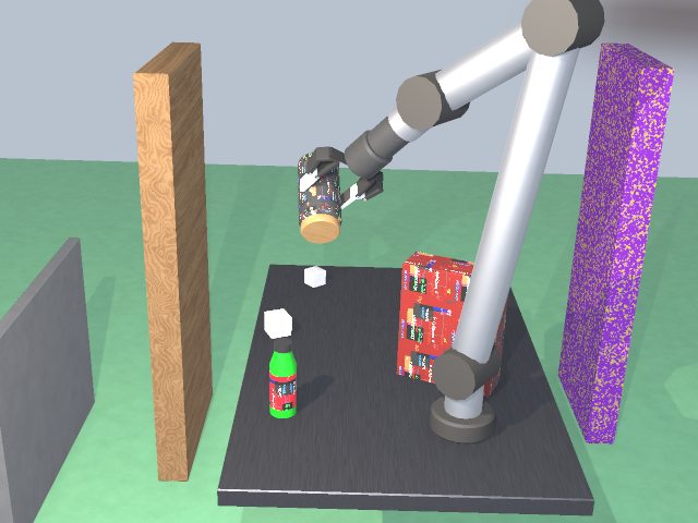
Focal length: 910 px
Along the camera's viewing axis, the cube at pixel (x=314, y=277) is 6 feet out.
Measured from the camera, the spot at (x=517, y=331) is 6 feet away.
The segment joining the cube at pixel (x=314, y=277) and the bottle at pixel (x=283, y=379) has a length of 2 feet.
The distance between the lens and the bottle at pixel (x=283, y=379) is 5 feet.
